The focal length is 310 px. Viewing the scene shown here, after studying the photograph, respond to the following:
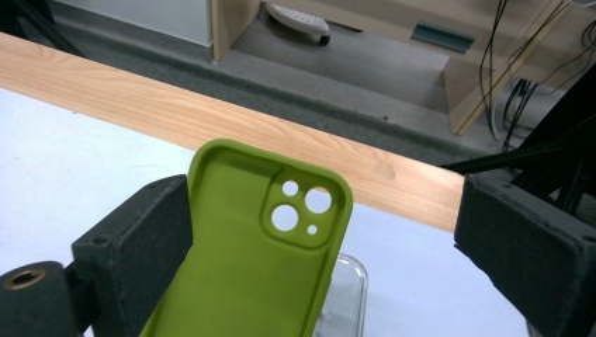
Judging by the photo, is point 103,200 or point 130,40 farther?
point 130,40

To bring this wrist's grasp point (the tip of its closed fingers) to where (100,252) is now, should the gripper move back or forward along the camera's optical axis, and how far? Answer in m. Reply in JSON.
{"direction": "back", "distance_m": 0.054}

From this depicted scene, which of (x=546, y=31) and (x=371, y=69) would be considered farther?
(x=371, y=69)

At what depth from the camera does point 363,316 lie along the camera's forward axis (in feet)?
0.442

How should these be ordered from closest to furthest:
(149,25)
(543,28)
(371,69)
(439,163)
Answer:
(543,28), (439,163), (149,25), (371,69)

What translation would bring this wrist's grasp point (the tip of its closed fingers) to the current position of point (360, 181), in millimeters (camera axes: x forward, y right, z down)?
(198, 56, 8)

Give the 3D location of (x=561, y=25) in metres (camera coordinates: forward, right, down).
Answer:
(0.991, 0.864, -0.465)

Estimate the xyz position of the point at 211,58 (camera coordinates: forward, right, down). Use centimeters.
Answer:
(143.0, -40.2, -51.6)

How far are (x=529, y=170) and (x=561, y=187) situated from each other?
0.342 ft

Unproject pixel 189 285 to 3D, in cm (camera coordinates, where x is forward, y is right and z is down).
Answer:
(14.3, -5.1, 5.6)

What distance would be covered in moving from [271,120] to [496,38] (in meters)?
1.099

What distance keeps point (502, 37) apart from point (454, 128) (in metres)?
0.446

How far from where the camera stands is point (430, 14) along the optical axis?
3.521 feet

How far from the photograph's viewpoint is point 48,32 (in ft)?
3.818

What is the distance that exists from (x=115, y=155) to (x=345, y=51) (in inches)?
66.01

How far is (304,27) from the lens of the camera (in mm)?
1619

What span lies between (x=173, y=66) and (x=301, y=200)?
1451 mm

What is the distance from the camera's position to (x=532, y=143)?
1050mm

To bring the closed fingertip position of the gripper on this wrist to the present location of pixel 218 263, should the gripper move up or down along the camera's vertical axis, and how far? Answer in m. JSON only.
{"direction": "down", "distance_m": 0.039}

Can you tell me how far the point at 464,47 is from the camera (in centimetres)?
112.1

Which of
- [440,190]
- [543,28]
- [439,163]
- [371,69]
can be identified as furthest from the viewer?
[371,69]

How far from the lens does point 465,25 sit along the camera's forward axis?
1.068 metres

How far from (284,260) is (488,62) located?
1299mm

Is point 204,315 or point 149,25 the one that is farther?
point 149,25

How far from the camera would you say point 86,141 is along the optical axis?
0.845ft

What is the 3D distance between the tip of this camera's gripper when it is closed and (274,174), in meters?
0.039

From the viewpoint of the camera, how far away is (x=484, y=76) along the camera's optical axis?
1.186m
